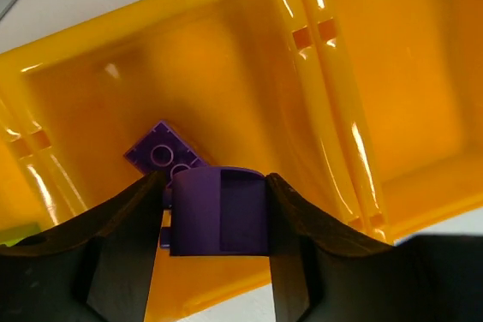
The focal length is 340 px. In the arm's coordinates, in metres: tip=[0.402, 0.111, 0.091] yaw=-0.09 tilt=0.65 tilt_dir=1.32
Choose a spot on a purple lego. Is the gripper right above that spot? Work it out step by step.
Purple lego: pixel (160, 151)
Where the gripper would land: (211, 179)
Offset right in the picture ≈ -0.025 m
Offset up in the picture ≈ 0.001 m
Picture right, in the arm's axes = (cos(yaw), sin(yaw)) = (cos(-0.09), sin(-0.09)) = (0.996, -0.090)
Picture up, in the arm's axes = (-sin(yaw), cos(yaw)) = (0.090, 0.996)
Move = offset right * picture right + offset up * picture up = -0.025 * (0.996, -0.090) + 0.001 * (0.090, 0.996) = (-0.025, 0.003) m
Goal = tip + move = (0.402, 0.111) + (-0.025, 0.003) = (0.377, 0.114) m
Length of the move = sqrt((-0.025)^2 + 0.003^2) = 0.025 m
Lined up (within 0.02 m)? 0.025 >= 0.02, so no
